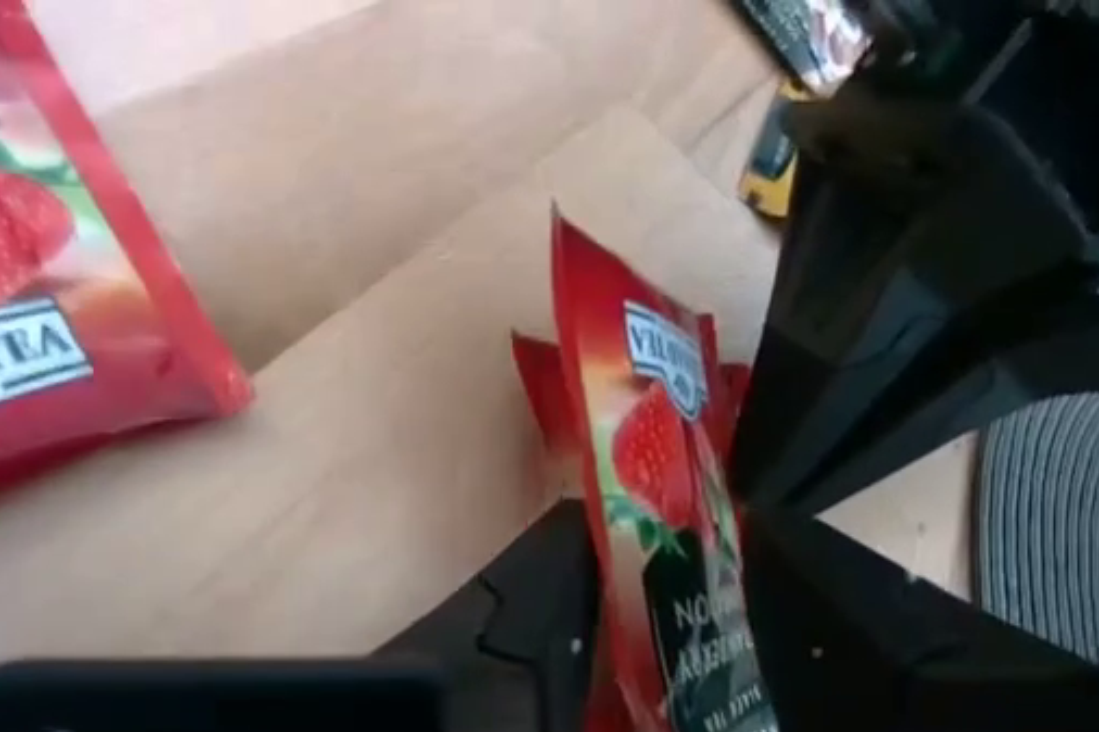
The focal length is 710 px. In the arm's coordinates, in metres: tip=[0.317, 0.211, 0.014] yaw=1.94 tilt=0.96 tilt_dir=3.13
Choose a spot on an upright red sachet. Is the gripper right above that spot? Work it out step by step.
Upright red sachet: at (663, 522)
Where the gripper would land: (648, 523)
Gap right in the picture ~ 0.004 m
Gap up in the picture ~ 0.002 m
Picture right, in the arm's axes = (cos(yaw), sin(yaw)) = (cos(1.94), sin(1.94)) = (-0.361, 0.933)
Picture up, in the arm's axes = (-sin(yaw), cos(yaw)) = (-0.933, -0.361)
Move = gap right * picture right + gap up * picture up = 0.004 * (-0.361, 0.933) + 0.002 * (-0.933, -0.361) = (-0.003, 0.003) m
Target = tip + move = (0.317, 0.211) + (-0.003, 0.003) = (0.314, 0.214) m
Distance to move = sqrt((-0.003)**2 + 0.003**2) = 0.004 m
Lined up (within 0.02 m)? 0.004 < 0.02, so yes
